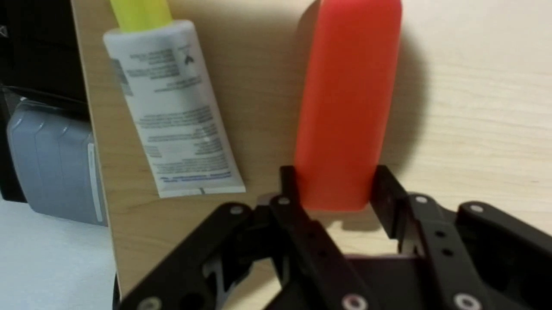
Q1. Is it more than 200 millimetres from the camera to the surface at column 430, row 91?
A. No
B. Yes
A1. A

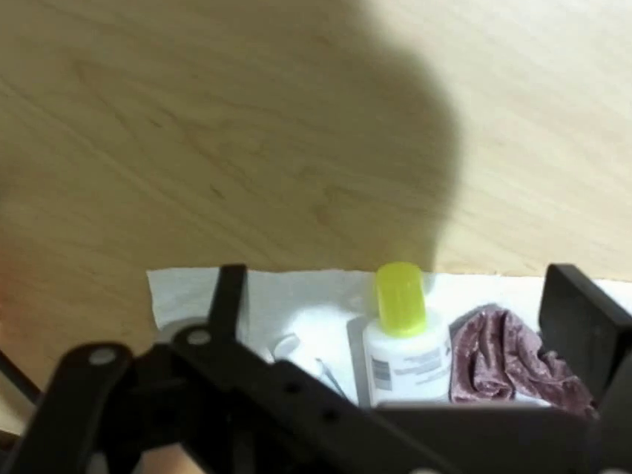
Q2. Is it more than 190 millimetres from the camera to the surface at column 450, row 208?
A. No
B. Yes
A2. B

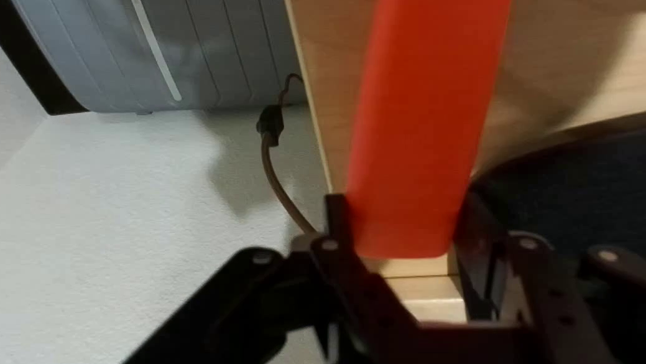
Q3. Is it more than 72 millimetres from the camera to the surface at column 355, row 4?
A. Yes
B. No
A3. A

